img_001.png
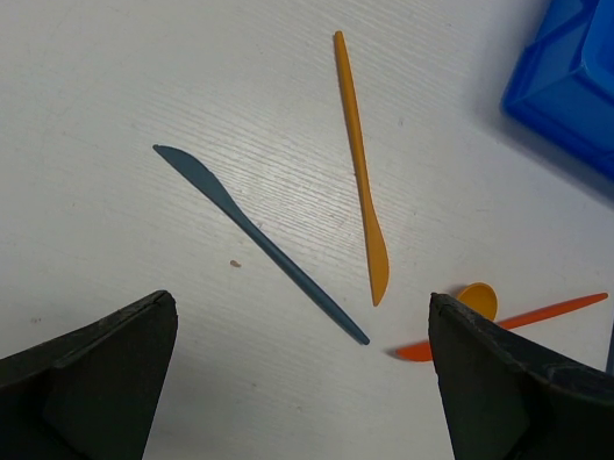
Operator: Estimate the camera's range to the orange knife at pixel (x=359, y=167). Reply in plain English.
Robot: The range from the camera to the orange knife at pixel (x=359, y=167) is 315 millimetres.
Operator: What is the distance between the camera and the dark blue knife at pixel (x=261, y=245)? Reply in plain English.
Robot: In this image, the depth of the dark blue knife at pixel (x=261, y=245) is roughly 299 millimetres.
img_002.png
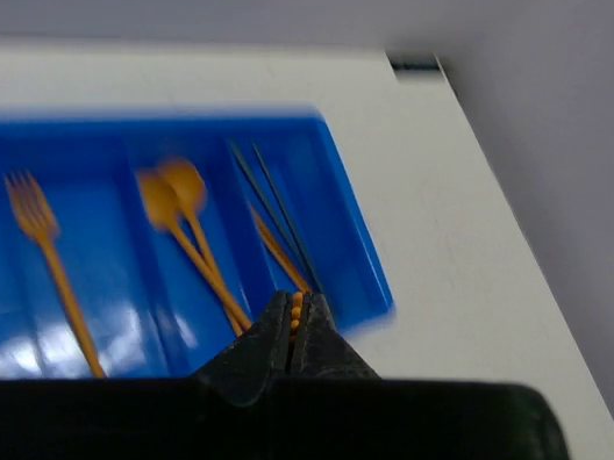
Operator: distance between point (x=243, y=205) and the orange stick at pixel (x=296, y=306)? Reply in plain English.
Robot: The straight-line distance between point (x=243, y=205) and the orange stick at pixel (x=296, y=306) is 264 millimetres.
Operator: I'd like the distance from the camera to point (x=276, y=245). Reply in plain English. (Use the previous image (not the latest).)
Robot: The camera sees point (x=276, y=245) at a depth of 301 millimetres.
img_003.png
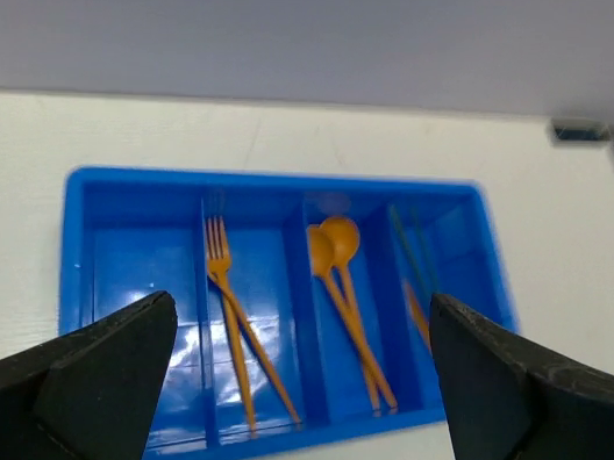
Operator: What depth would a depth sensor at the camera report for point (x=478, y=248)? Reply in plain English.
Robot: The estimated depth of point (x=478, y=248) from the camera is 416 millimetres.
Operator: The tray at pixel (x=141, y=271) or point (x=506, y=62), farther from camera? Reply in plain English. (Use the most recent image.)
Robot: Of the pair the tray at pixel (x=141, y=271) and point (x=506, y=62), the one farther out is point (x=506, y=62).
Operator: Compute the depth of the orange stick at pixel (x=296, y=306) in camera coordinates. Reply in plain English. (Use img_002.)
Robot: The distance between the camera and the orange stick at pixel (x=296, y=306) comes out to 125 millimetres.
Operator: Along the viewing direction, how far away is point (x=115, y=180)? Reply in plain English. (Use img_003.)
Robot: Along the camera's viewing axis, point (x=115, y=180) is 316 millimetres out.
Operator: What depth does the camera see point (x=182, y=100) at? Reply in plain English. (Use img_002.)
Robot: Point (x=182, y=100) is at a depth of 456 millimetres.
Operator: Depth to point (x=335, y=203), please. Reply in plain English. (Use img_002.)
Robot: Point (x=335, y=203) lies at roughly 409 millimetres from the camera.
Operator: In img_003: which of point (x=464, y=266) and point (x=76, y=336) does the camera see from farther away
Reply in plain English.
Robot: Between point (x=464, y=266) and point (x=76, y=336), the more distant from the lens is point (x=464, y=266).
